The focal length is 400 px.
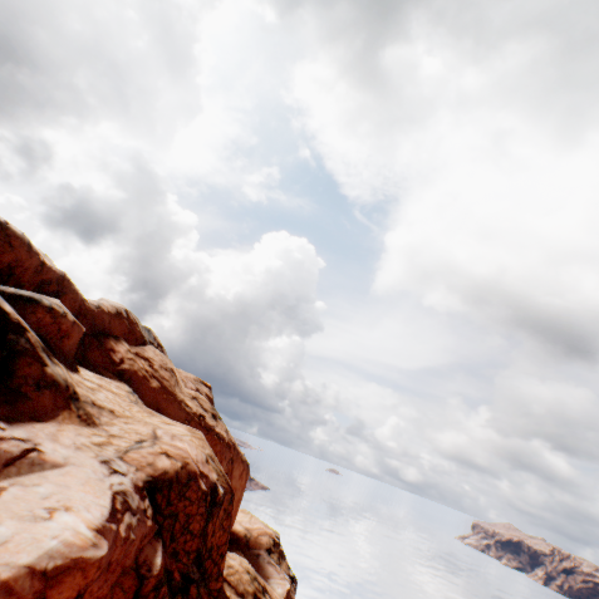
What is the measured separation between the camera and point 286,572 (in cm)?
4274

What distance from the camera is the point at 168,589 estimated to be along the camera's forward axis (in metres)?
15.7

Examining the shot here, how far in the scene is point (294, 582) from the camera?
141 feet

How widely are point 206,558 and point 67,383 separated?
35.7 feet

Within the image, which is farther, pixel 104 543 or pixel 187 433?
pixel 187 433

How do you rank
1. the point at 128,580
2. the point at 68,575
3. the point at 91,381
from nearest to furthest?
the point at 68,575 < the point at 128,580 < the point at 91,381

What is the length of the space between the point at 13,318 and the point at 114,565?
39.7ft

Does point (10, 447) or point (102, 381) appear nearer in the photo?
point (10, 447)

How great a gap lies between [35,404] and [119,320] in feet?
51.1

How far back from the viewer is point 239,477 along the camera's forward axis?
4213 cm

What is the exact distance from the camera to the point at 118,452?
18.0 metres

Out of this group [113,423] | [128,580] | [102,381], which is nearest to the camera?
[128,580]

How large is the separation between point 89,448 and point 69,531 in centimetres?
542

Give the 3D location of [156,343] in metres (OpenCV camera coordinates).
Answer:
(-14.00, 4.19, 38.48)

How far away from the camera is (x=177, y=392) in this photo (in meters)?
34.8

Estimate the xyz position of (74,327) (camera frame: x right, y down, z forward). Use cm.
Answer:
(-1390, 167, 2404)

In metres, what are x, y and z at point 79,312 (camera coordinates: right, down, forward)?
(-15.55, 0.85, 27.47)

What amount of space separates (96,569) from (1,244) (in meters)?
18.3

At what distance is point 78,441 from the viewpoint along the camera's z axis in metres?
17.1

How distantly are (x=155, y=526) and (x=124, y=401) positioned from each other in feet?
32.4

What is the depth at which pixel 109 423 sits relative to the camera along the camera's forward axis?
20.1 metres

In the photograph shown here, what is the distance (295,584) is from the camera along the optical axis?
42.8 metres

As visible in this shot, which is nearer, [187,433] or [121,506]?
[121,506]
